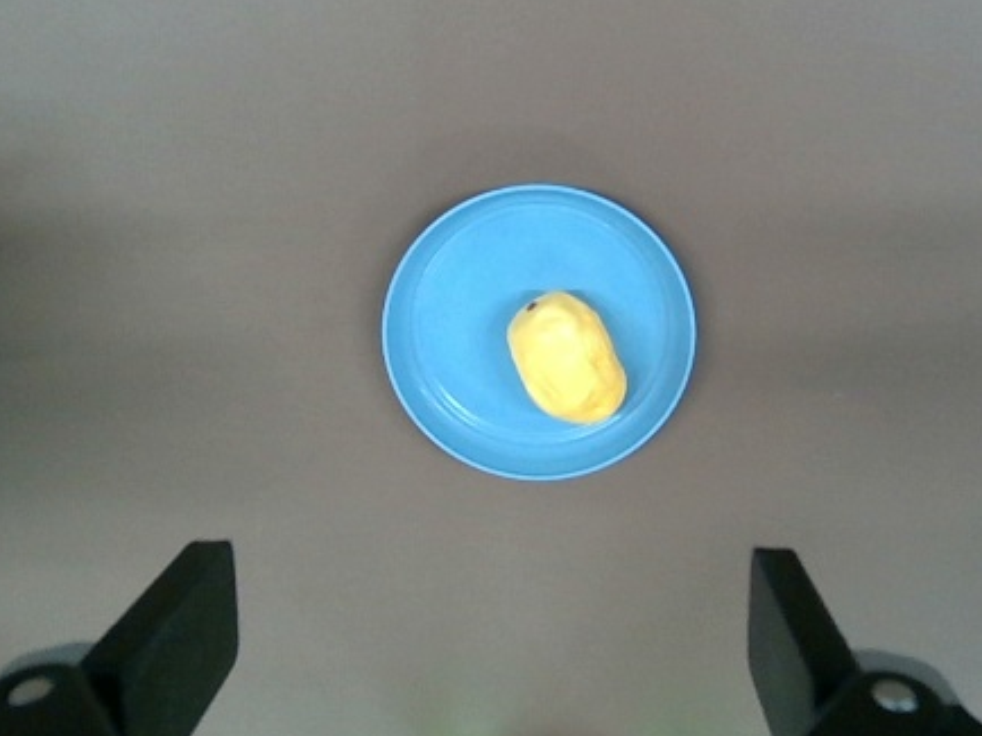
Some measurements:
100 millimeters of clearance, enough for the potato @ (569, 358)?
(A) Yes
(B) No

(A) Yes

Quick question, how long is the potato @ (569, 358)?
(A) 49 millimeters
(B) 28 millimeters
(C) 86 millimeters
(D) 149 millimeters

(C) 86 millimeters

how far away is the potato @ (569, 358) from the camera in this shot
(A) 529 millimeters
(B) 289 millimeters

(A) 529 millimeters

